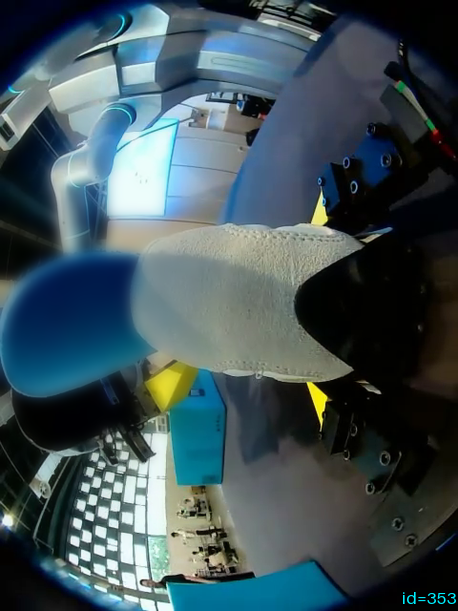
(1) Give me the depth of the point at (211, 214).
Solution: 213.6 centimeters
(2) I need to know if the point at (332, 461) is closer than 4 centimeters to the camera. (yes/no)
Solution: No
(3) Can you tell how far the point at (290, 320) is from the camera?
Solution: 7.5 centimeters
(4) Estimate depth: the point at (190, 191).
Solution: 208.3 centimeters
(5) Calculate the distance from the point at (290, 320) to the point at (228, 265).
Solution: 3.2 centimeters
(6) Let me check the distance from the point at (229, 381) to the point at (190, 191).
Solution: 230.7 centimeters
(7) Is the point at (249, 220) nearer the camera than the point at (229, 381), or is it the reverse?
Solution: The point at (249, 220)
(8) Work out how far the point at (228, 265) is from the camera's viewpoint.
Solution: 7.9 centimeters
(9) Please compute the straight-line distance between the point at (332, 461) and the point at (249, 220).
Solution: 39.3 centimeters
